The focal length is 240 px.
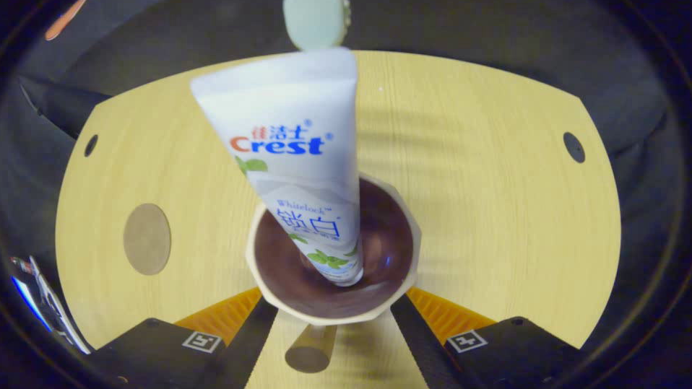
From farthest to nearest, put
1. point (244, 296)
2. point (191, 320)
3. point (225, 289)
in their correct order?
1. point (225, 289)
2. point (244, 296)
3. point (191, 320)

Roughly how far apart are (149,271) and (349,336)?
22.7 centimetres

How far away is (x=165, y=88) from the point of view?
267 millimetres

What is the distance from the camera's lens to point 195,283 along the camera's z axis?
18.2cm

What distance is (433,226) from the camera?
20.4cm

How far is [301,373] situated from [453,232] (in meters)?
0.209

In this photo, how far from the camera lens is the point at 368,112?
9.51 inches

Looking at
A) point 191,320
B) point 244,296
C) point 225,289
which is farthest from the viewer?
point 225,289

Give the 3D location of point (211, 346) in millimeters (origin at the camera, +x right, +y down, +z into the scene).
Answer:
(-47, 61, 57)

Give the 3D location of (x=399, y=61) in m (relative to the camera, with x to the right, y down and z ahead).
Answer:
(0.075, -0.204, 0.270)

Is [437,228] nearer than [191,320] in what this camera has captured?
No

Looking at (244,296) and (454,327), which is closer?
(454,327)

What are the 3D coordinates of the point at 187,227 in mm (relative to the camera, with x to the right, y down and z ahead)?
(-160, 37, 200)

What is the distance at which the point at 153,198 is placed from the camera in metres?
0.208

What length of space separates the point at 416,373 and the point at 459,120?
1.008ft

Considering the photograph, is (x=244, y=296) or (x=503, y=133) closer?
(x=244, y=296)

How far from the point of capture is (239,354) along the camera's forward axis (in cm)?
6.8

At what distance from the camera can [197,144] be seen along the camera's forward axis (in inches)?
9.06

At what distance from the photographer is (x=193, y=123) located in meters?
0.240

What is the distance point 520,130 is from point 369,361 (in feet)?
1.141

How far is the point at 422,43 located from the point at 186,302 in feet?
1.503

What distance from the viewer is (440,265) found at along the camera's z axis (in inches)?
7.59

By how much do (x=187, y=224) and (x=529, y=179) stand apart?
384 mm
